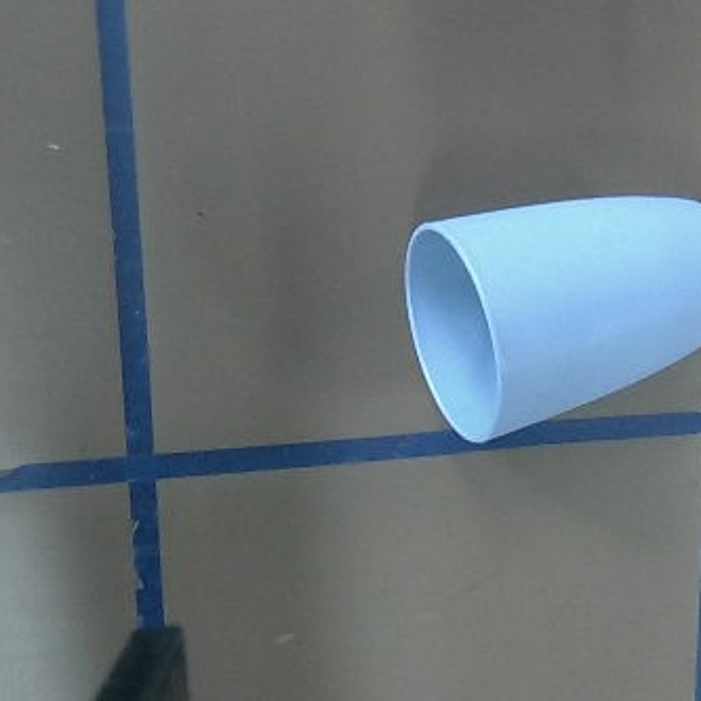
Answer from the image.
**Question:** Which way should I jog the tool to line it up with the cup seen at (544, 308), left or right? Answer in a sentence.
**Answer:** With the gripper as reference, the cup seen at (544, 308) sits to the right.

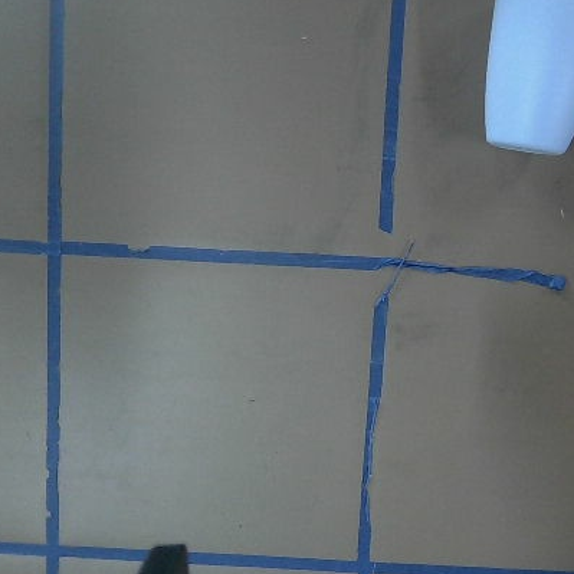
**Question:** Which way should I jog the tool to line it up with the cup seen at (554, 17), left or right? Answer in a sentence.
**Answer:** With the gripper as reference, the cup seen at (554, 17) sits to the right.

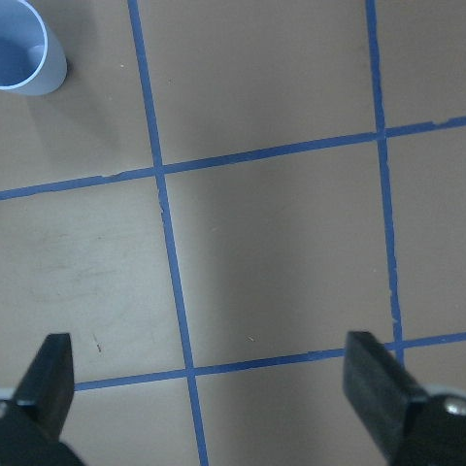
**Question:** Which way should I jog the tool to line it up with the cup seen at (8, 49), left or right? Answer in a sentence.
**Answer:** With the gripper as reference, the cup seen at (8, 49) sits to the left.

